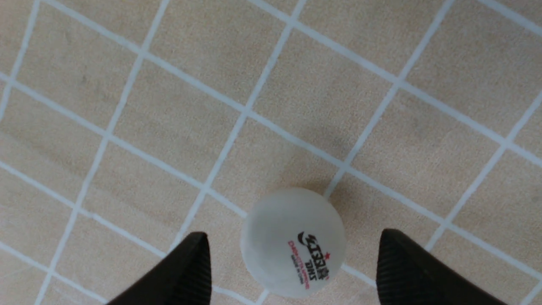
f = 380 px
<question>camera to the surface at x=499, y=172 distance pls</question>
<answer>About 6.1 inches</answer>
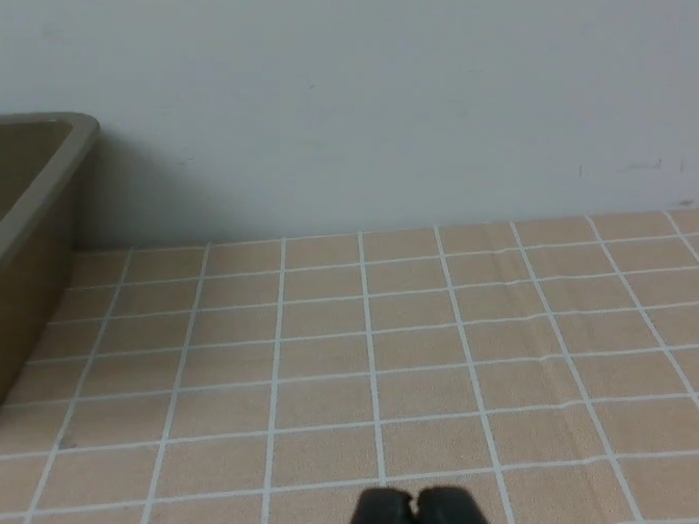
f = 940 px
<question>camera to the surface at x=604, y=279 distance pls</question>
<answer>About 20.3 inches</answer>
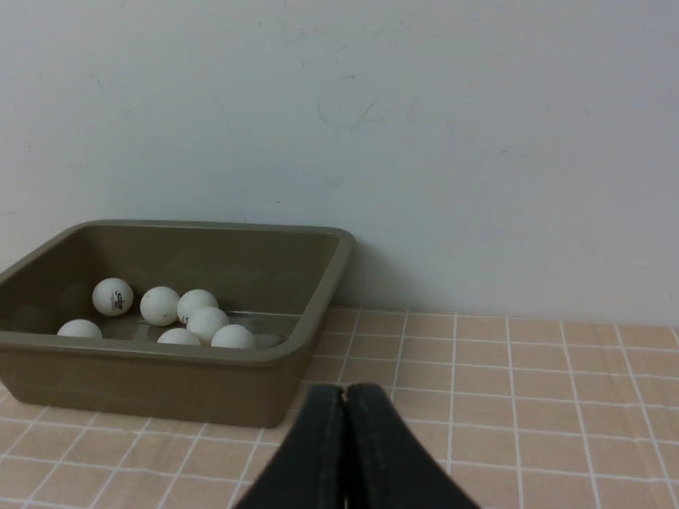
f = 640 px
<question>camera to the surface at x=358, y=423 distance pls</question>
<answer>About 3.9 inches</answer>
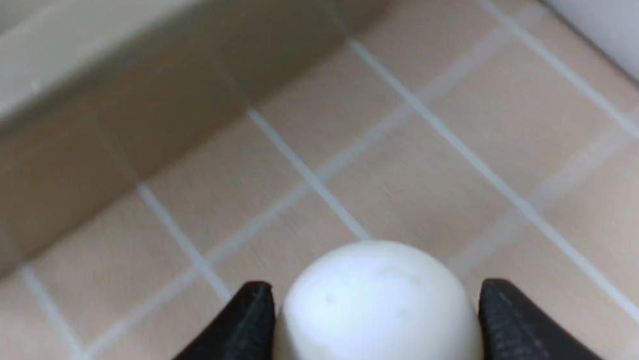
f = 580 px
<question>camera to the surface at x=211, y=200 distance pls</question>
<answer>About 6.6 inches</answer>
